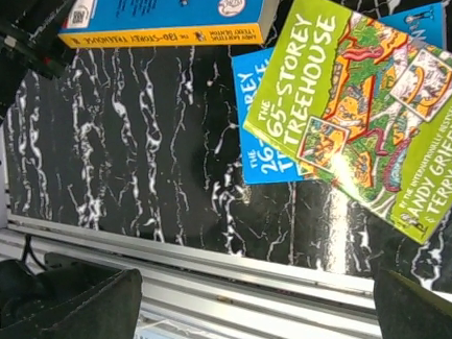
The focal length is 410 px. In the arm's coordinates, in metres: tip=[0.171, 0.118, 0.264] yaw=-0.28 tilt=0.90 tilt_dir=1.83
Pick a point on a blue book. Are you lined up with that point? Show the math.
Blue book: pixel (264, 165)
Going straight down, the gripper lands at: (404, 217)
Error right in the image ≈ -0.144 m
Error up in the image ≈ 0.043 m
Image right, in the arm's axes = (cos(yaw), sin(yaw)) = (cos(-0.28), sin(-0.28)) = (0.961, -0.276)
Image up, in the arm's axes = (-sin(yaw), cos(yaw)) = (0.276, 0.961)
Move = error right × image right + error up × image up = -0.144 × (0.961, -0.276) + 0.043 × (0.276, 0.961) = (-0.127, 0.081) m
New position = tip + move = (0.171, 0.118) + (-0.127, 0.081) = (0.044, 0.199) m
Length of the move = √((-0.127)² + 0.081²) = 0.151 m
Lined up (within 0.02 m)? 0.151 ≥ 0.02, so no
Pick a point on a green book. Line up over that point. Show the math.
Green book: pixel (393, 118)
Going straight down, the gripper lands at: (404, 217)
Error right in the image ≈ -0.011 m
Error up in the image ≈ 0.077 m
Image right, in the arm's axes = (cos(yaw), sin(yaw)) = (cos(-0.28), sin(-0.28)) = (0.961, -0.276)
Image up, in the arm's axes = (-sin(yaw), cos(yaw)) = (0.276, 0.961)
Move = error right × image right + error up × image up = -0.011 × (0.961, -0.276) + 0.077 × (0.276, 0.961) = (0.011, 0.077) m
New position = tip + move = (0.171, 0.118) + (0.011, 0.077) = (0.182, 0.195) m
Length of the move = √(0.011² + 0.077²) = 0.078 m
Lined up before the move (within 0.02 m)? 0.078 ≥ 0.02, so no
